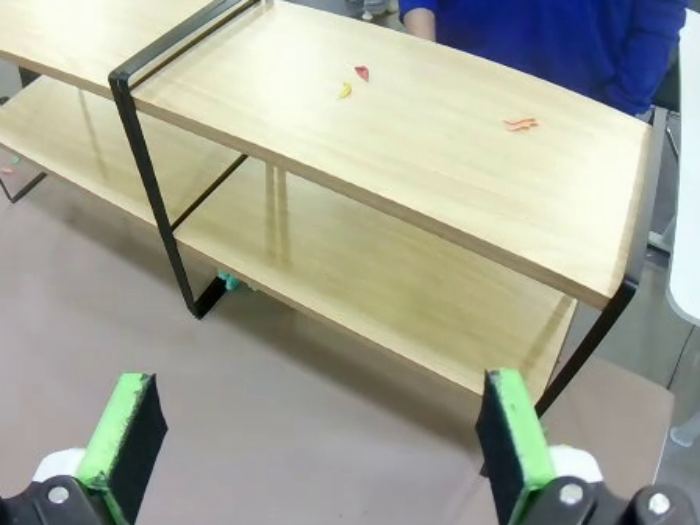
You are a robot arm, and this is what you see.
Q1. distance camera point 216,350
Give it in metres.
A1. about 0.73 m

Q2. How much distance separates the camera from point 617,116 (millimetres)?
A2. about 450 mm

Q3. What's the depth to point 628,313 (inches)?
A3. about 65 in

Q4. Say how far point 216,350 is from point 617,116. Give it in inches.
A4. about 22 in

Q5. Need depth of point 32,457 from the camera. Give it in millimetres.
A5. about 612 mm

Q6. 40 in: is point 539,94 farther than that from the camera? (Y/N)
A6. N

